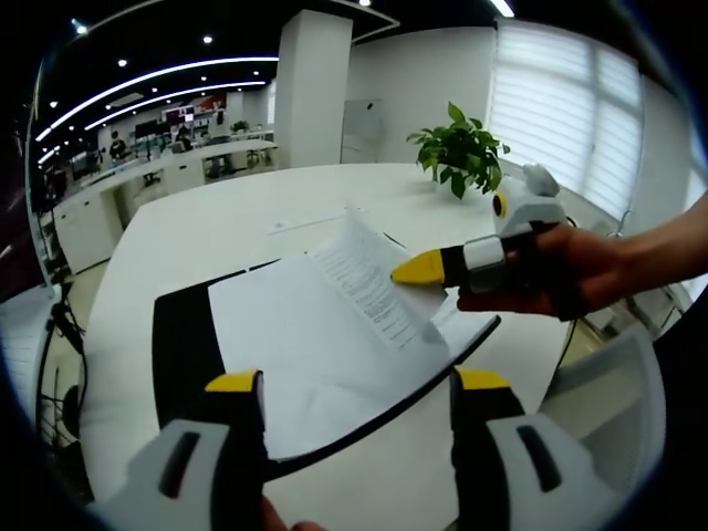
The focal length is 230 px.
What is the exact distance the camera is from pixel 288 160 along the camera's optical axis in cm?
259.6

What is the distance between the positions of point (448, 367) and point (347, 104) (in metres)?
3.85

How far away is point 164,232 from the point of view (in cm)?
46.7

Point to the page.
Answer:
(361, 272)

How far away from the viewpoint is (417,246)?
49.5 cm

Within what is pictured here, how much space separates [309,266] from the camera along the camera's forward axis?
0.39 metres

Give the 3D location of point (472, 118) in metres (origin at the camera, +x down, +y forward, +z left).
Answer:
(-0.600, 0.727, -0.474)

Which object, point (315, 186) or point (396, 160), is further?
point (396, 160)

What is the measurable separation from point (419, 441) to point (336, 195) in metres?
0.69

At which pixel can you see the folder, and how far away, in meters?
(183, 342), 0.238 meters

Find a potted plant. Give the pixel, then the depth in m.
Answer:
(459, 155), 0.722 m

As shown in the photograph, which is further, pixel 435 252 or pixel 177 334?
pixel 177 334

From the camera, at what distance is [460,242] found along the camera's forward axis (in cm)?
53.5

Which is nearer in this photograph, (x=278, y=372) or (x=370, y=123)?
(x=278, y=372)

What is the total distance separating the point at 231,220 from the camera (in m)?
0.54

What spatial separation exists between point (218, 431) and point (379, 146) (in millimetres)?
3478

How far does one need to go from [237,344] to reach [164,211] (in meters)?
0.67

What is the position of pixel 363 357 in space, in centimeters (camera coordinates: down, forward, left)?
(10.6, 25.5, -0.8)

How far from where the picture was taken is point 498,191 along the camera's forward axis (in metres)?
0.20

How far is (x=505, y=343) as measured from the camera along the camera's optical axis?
0.937 feet
